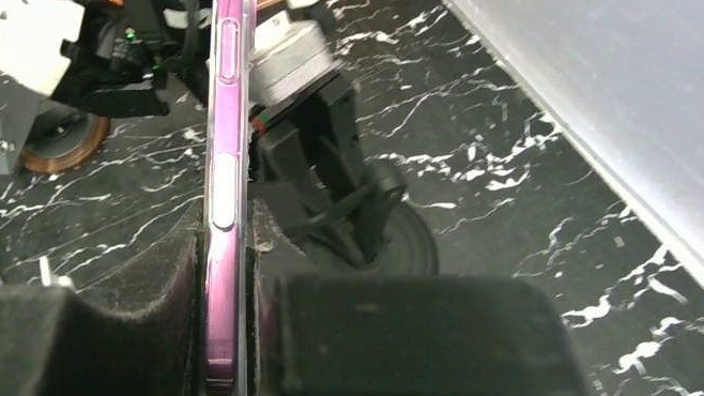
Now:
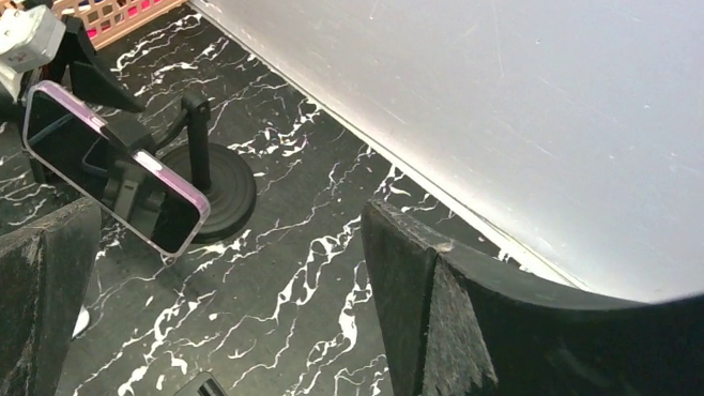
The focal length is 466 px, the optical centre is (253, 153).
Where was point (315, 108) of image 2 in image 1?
[551, 130]
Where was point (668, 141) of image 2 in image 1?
out of view
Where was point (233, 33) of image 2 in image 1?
[455, 2]
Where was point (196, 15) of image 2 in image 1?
out of view
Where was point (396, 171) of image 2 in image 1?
[667, 257]
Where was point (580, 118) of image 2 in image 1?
out of view
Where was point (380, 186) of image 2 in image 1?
[632, 273]
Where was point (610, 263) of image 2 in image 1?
out of view
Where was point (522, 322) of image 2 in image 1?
on the gripper
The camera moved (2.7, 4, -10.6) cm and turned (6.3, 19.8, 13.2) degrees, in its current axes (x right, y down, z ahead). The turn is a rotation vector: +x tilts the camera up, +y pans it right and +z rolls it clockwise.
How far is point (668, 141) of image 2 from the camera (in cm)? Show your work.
Same point in image 1: out of view, so can't triangulate
Depth ≈ 33.4 cm
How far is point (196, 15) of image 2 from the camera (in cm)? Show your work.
Same point in image 1: out of view, so can't triangulate
Depth ≈ 64.0 cm
